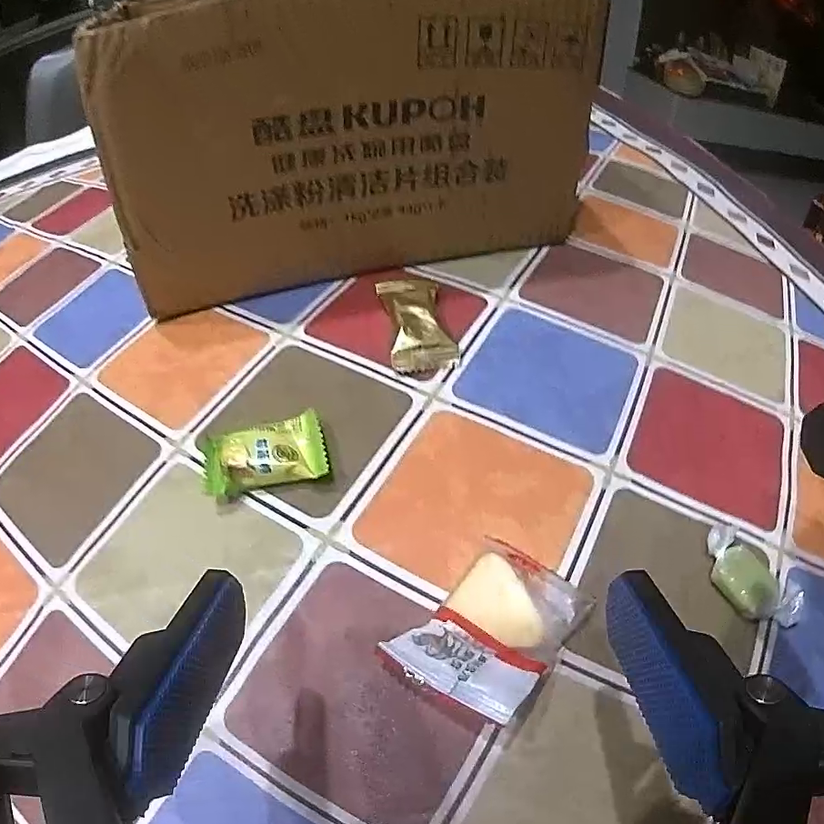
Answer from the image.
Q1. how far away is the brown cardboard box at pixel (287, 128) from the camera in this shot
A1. About 8 inches

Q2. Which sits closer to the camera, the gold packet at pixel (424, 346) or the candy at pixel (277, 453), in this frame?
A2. The candy

